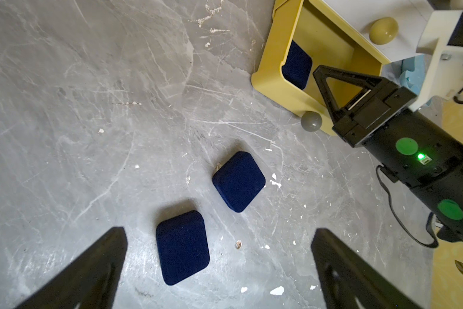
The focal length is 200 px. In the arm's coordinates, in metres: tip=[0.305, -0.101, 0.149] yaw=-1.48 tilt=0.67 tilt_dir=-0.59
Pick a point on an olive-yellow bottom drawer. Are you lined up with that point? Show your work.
Olive-yellow bottom drawer: pixel (268, 84)
Going straight down, the gripper lands at: (158, 179)
Offset right in the image: about 0.135 m
Offset up in the image: about 0.109 m
Image right, in the arm's axes = (cos(yaw), sin(yaw)) = (cos(-1.48), sin(-1.48)) = (0.091, -0.996)
Image up, in the arm's axes = (-sin(yaw), cos(yaw)) = (0.996, 0.091)
Move = offset right * image right + offset up * image up = 0.135 * (0.091, -0.996) + 0.109 * (0.996, 0.091) = (0.121, -0.125) m
New position = tip + move = (0.305, -0.101) + (0.121, -0.125) = (0.426, -0.226) m
Length of the move = sqrt(0.121^2 + (-0.125)^2) = 0.174 m
Lined up (within 0.02 m)? 0.174 >= 0.02, so no
